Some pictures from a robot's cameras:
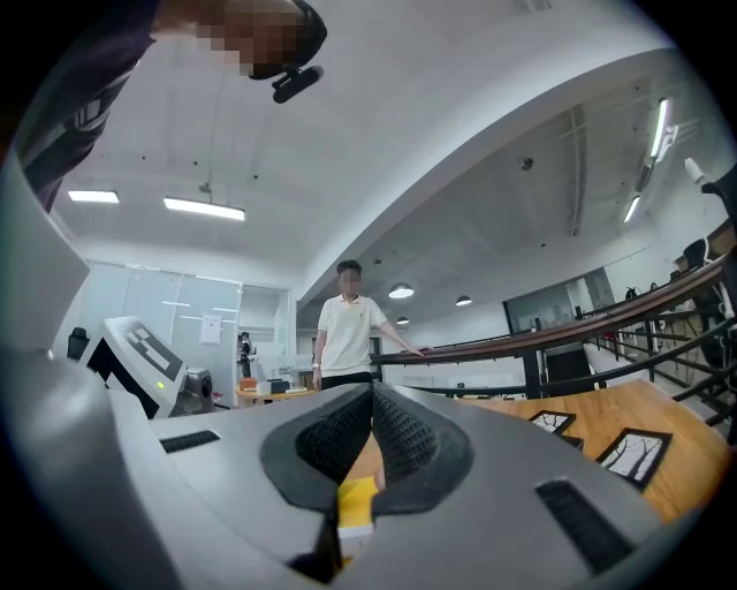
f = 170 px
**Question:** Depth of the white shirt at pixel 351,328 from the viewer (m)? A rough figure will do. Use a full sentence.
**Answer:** The camera is separated from the white shirt at pixel 351,328 by 1.3 metres.

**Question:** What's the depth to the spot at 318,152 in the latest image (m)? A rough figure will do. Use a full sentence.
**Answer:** From where the picture was taken, the spot at 318,152 in the latest image is about 2.2 metres away.

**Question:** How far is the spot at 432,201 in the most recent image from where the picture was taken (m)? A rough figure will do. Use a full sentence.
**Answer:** The image puts the spot at 432,201 in the most recent image at a depth of 3.0 metres.

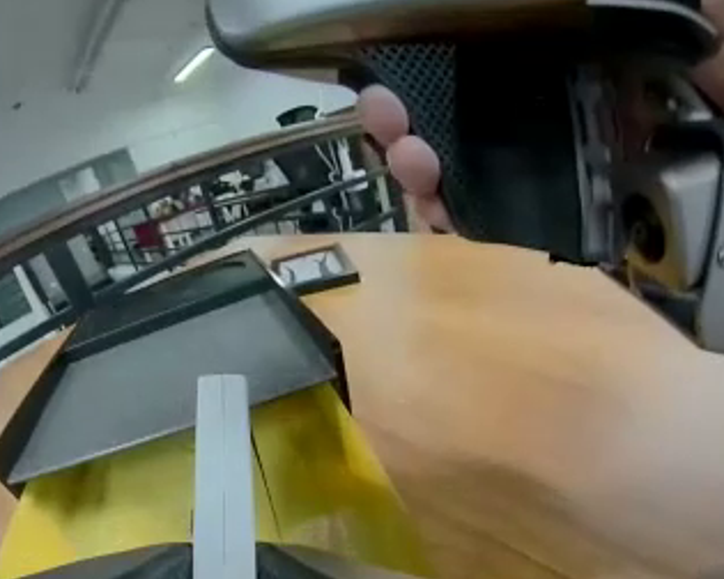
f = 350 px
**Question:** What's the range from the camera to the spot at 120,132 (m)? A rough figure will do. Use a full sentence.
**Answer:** In this image, the depth of the spot at 120,132 is roughly 5.7 metres.

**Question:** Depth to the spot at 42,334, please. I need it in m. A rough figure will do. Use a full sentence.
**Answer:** Seen from the camera, the spot at 42,334 lies at a depth of 0.6 metres.

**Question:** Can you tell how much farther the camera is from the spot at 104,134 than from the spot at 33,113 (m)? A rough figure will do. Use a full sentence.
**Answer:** The depth gap between the spot at 33,113 and the farther spot at 104,134 is 1.4 metres.

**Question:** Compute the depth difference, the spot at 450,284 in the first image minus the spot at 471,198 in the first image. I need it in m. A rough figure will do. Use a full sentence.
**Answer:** The offset in depth of the spot at 450,284 in the first image relative to the spot at 471,198 in the first image is 3.6 metres.

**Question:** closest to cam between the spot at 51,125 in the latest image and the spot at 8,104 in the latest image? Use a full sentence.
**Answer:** Between the spot at 51,125 in the latest image and the spot at 8,104 in the latest image, the one more in the foreground is the spot at 8,104 in the latest image.

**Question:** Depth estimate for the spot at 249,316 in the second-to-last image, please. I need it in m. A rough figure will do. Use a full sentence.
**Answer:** The distance from the camera to the spot at 249,316 in the second-to-last image comes out to 3.5 metres.

